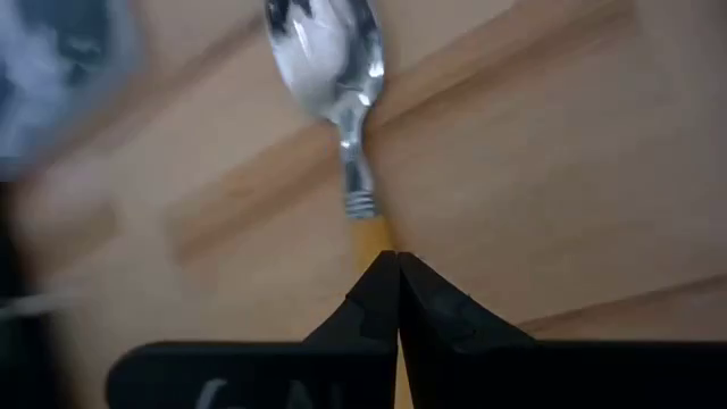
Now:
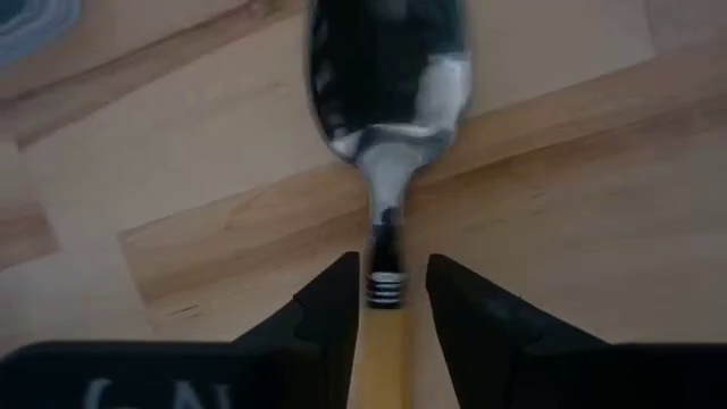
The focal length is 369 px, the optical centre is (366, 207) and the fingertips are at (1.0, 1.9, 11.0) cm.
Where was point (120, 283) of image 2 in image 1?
[163, 251]
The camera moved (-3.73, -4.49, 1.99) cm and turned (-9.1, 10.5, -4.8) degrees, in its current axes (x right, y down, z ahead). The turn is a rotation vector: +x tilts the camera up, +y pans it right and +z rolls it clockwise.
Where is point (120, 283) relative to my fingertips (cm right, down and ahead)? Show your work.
In image 1: (163, 251)
Lens distortion: small
With the camera's turn undone = (163, 251) rotated by (9.1, -10.5, 4.8) degrees = (64, 172)
Parallax in y = 172 − 283 = -111 px
Pixels from centre = 172 − 207 = -35 px
Depth = (focal length × move down − pixels from centre × move ahead) ÷ parallax = (369 × (-4.49) − (-35) × 1.99) ÷ (-111) = (-1656.81 − (-69.65)) ÷ (-111) = -1587.16 ÷ (-111) = 14.3 cm
Right of the camera = (x − centre x) × depth ÷ focal length = (120 − 366) × 14.3 ÷ 369 = -9.5 cm
Down from the camera = (y − centre y) × depth ÷ focal length = (283 − 207) × 14.3 ÷ 369 = 2.9 cm
Offset = (right, down, depth) − fingertips = (-9.5, 2.9, 14.3) − (1.0, 1.9, 11.0) = (-10.5, 1.0, 3.3) cm
Would the fingertips close on that exact spot? no
